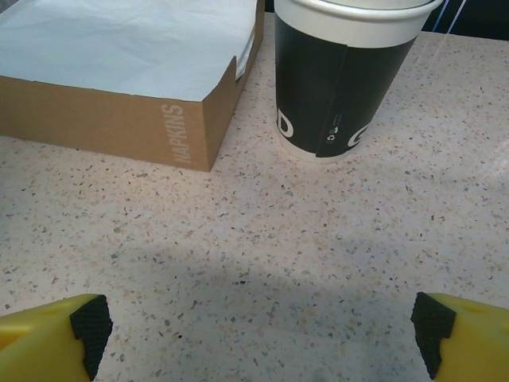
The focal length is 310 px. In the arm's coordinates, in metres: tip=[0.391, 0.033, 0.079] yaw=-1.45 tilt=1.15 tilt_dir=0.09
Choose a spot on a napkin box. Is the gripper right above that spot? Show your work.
Napkin box: at (120, 72)
Spot straight below the gripper: (251, 360)
Gap right in the picture ≈ -0.092 m
Gap up in the picture ≈ 0.164 m
Picture right, in the arm's axes = (cos(yaw), sin(yaw)) = (cos(-1.45), sin(-1.45)) = (0.121, -0.993)
Picture up, in the arm's axes = (-sin(yaw), cos(yaw)) = (0.993, 0.121)
Move = gap right × picture right + gap up × picture up = -0.092 × (0.121, -0.993) + 0.164 × (0.993, 0.121) = (0.152, 0.111) m
Goal = tip + move = (0.391, 0.033) + (0.152, 0.111) = (0.543, 0.144) m
Distance to move = √(0.152² + 0.111²) = 0.188 m
Lined up (within 0.02 m)? 0.188 ≥ 0.02, so no
